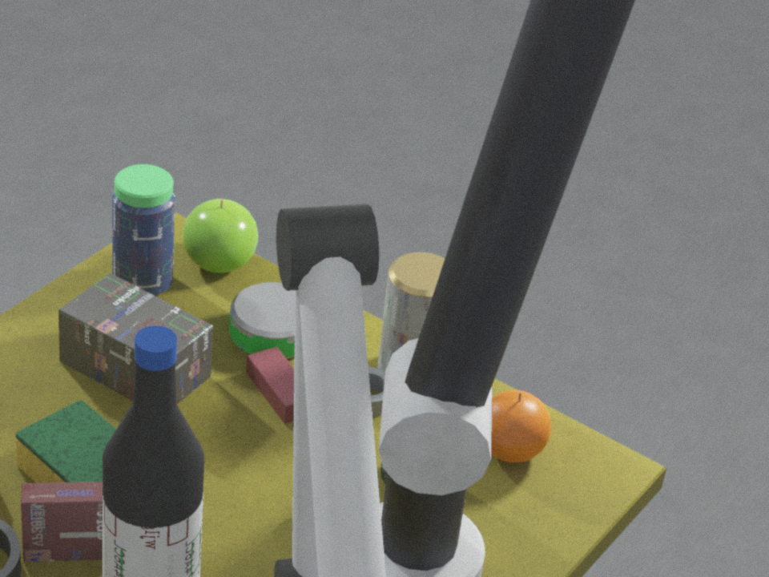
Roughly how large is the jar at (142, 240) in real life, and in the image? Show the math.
Actual span ~ 12.3 cm
Opposite edges: (141, 288), (144, 164)
Apparent span = sqrt((144 - 141)**2 + (288 - 164)**2) = 124 px
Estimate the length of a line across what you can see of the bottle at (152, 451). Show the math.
Actual span ~ 7.3 cm
Opposite edges: (103, 451), (203, 451)
Apparent span = 203 - 103 = 100 px
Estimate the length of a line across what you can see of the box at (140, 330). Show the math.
Actual span ~ 9.5 cm
Opposite edges: (111, 389), (157, 298)
Apparent span = sqrt((157 - 111)**2 + (389 - 298)**2) = 102 px
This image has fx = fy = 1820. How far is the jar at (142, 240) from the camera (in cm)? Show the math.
Distance from the camera = focal length * actual span / apparent span = 1820 * 12.3 / 124 = 180.5 cm
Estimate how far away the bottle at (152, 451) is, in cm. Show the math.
Distance from the camera = focal length * actual span / apparent span = 1820 * 7.3 / 100 = 132.9 cm
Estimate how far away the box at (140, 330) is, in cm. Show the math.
Distance from the camera = focal length * actual span / apparent span = 1820 * 9.5 / 102 = 169.5 cm
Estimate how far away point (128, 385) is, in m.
1.679
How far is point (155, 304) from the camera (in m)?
1.702
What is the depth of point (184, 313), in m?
1.695
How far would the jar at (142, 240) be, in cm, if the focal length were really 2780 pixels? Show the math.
Distance from the camera = focal length * actual span / apparent span = 2780 * 12.3 / 124 = 275.8 cm
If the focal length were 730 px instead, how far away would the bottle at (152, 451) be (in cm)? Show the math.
Distance from the camera = focal length * actual span / apparent span = 730 * 7.3 / 100 = 53.3 cm
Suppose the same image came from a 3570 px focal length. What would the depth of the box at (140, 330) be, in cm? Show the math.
Distance from the camera = focal length * actual span / apparent span = 3570 * 9.5 / 102 = 332.5 cm
